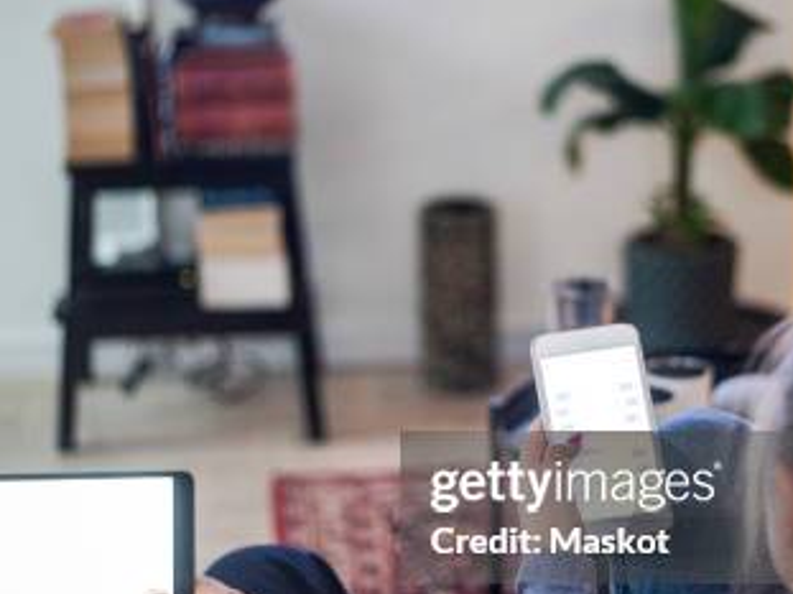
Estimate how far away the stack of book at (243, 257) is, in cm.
375.6
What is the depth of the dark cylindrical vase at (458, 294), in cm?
403.5
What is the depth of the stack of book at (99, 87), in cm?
367.8
